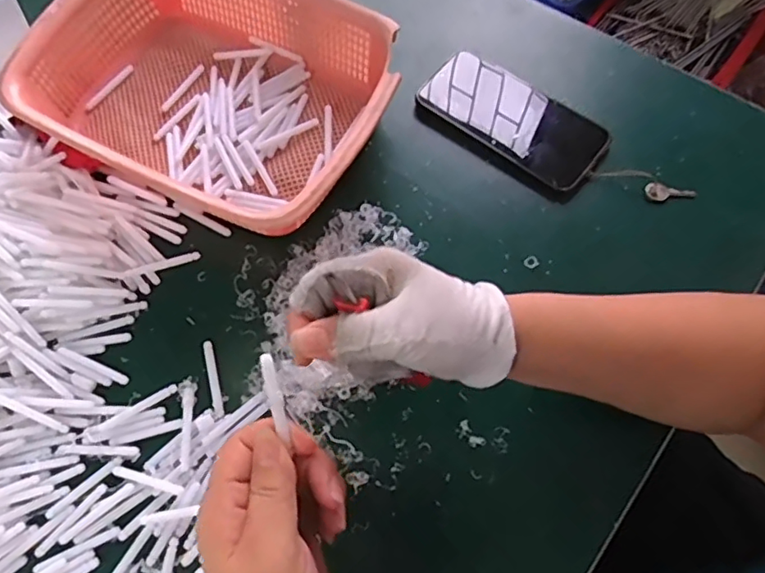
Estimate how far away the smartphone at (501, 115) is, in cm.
51.2
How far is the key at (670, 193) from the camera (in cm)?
47.6
